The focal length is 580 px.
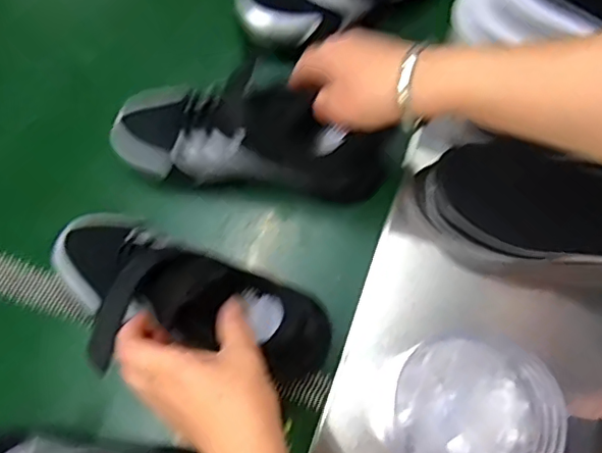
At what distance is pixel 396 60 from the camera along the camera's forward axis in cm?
37.1

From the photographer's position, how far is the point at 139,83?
0.544 m

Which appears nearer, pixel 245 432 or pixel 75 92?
pixel 245 432

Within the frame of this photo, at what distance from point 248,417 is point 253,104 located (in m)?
0.231

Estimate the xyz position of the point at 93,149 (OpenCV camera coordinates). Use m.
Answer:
(-0.188, -0.069, 0.528)

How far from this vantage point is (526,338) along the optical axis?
50.1cm

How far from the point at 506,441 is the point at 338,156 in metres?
0.256

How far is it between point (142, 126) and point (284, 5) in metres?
0.162

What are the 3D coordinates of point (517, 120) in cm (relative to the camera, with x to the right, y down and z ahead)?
(12.4, -6.0, 33.3)

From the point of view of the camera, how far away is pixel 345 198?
508 millimetres

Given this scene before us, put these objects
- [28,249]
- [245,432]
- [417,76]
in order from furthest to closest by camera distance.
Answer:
[28,249], [417,76], [245,432]

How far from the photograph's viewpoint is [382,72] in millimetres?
370

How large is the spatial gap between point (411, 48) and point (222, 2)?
9.63 inches

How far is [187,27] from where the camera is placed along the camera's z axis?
0.546 m

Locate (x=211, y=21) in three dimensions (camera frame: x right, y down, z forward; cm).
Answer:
(-8.3, -18.9, 54.5)

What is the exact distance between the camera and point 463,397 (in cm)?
39.7

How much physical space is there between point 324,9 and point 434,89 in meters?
0.211

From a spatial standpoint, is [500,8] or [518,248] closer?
[518,248]

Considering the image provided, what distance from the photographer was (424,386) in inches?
16.00

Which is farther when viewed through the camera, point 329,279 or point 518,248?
point 329,279

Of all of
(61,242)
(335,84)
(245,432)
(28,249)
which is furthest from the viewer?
(28,249)

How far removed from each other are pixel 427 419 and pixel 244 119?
0.256 m

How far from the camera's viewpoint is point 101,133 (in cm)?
53.2
